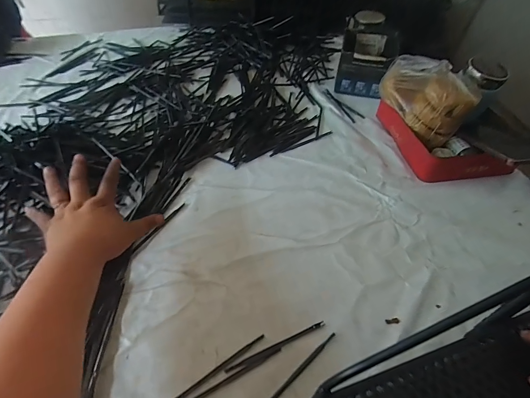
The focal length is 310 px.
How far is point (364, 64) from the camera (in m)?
0.726
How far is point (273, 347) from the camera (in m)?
0.382
